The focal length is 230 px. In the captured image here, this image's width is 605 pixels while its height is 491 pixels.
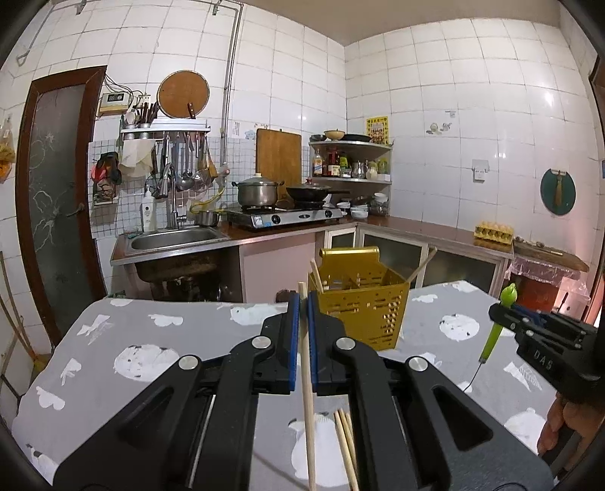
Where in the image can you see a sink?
[174,242]

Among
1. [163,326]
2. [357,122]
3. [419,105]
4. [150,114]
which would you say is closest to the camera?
[163,326]

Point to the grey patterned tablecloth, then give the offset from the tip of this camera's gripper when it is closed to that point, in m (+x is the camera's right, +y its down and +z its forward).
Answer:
(151, 340), offset (-0.274, 0.147, 0.202)

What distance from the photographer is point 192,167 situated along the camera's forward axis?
1343mm

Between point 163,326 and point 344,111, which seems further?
point 344,111

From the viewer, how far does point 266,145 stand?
169.0 centimetres

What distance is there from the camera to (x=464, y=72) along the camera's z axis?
119.2 centimetres

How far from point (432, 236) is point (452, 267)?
0.239m

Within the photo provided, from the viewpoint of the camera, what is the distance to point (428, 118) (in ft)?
5.208

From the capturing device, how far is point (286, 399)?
0.260 m

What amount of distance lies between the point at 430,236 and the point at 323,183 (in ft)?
3.760

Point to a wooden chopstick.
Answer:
(307, 382)

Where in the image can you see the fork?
(497, 329)

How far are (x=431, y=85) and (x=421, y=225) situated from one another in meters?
1.266

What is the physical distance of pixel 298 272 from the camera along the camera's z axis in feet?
4.798

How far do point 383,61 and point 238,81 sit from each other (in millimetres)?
1464

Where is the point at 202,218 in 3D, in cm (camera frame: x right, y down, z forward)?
(-64.0, -14.0, 140.4)

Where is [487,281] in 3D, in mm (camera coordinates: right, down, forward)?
(1063, 234, 1018)

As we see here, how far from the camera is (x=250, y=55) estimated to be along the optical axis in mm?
1408

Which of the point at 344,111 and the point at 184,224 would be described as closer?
the point at 184,224

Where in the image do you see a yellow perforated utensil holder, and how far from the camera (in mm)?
(361, 302), 327 mm

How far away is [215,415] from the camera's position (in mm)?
38
